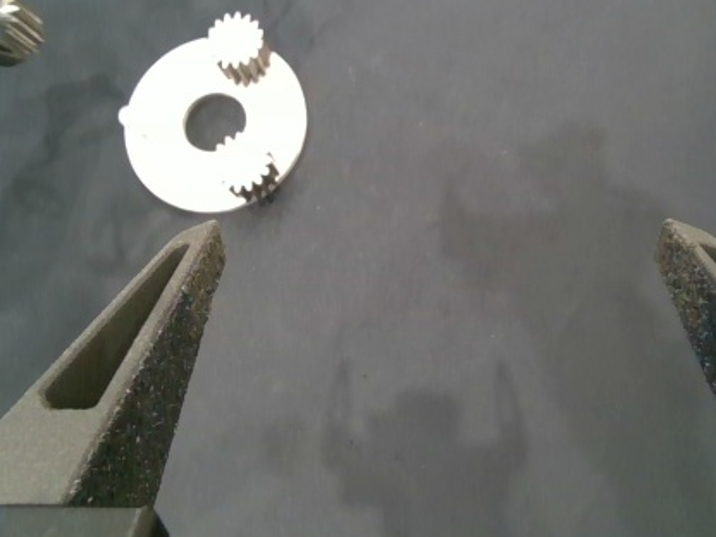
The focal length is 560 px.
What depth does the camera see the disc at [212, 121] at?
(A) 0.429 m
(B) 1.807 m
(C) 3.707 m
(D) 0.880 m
(A)
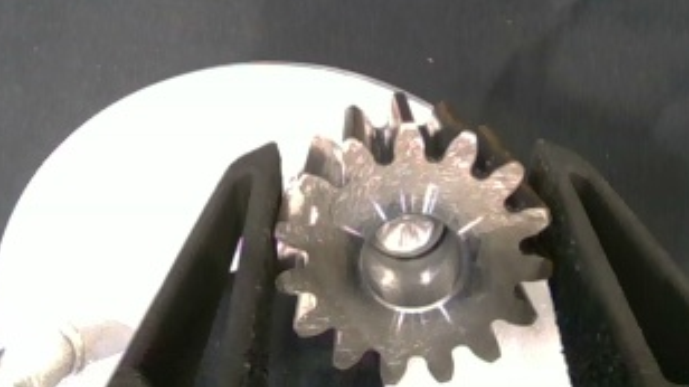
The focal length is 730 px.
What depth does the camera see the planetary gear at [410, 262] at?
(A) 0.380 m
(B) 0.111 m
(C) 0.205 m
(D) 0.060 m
(B)
